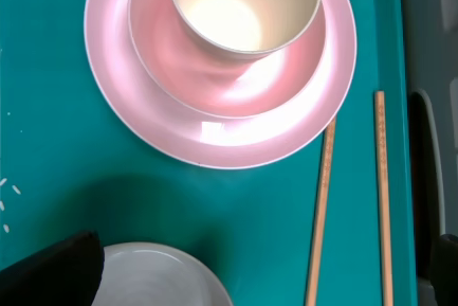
| the pink plate at x=215, y=142 distance (gripper tips) | 14.1 centimeters |
| left or right from the gripper to the teal tray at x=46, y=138 | left |
| the teal tray depth along approach from the fingertips | 12.4 centimeters |
